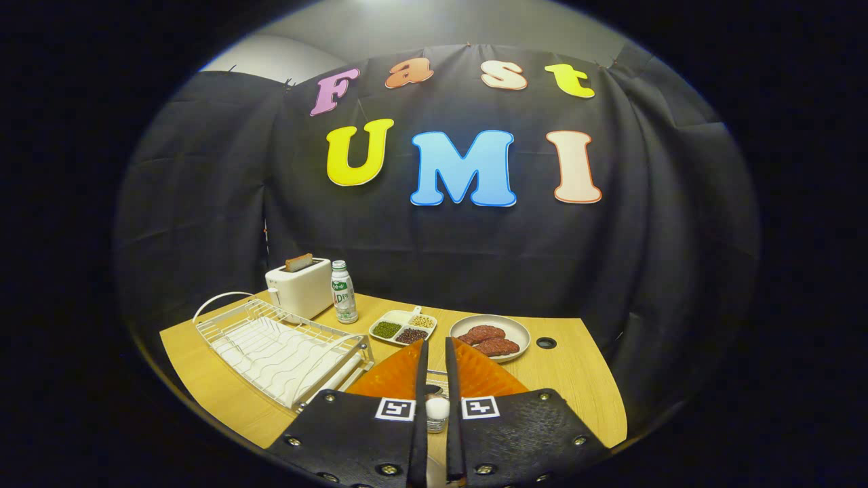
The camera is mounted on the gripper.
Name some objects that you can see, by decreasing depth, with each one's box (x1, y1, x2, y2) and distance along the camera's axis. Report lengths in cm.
- yellow letter: [326, 119, 394, 186]; 70.4 cm
- blue letter: [410, 130, 517, 207]; 60.3 cm
- orange letter: [546, 131, 602, 203]; 56.0 cm
- bread slice: [285, 253, 313, 272]; 54.3 cm
- white green bottle: [331, 260, 358, 323]; 52.4 cm
- white toaster: [265, 258, 332, 319]; 50.9 cm
- white divided plate: [450, 314, 531, 363]; 49.8 cm
- raw meat patty: [457, 325, 506, 346]; 49.1 cm
- raw meat patty: [475, 338, 520, 357]; 43.6 cm

